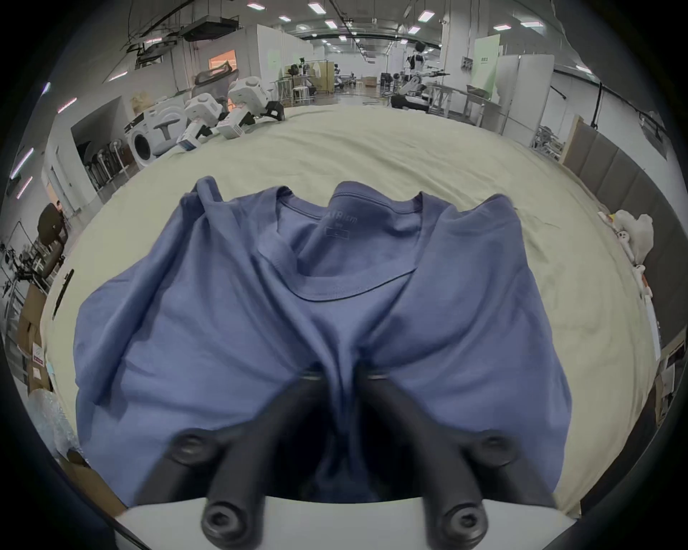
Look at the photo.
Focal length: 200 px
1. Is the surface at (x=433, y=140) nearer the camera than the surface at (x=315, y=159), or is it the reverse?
The surface at (x=315, y=159).
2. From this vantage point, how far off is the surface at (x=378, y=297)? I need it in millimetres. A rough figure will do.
About 150mm.
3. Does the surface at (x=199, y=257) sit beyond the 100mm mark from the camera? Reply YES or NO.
YES.
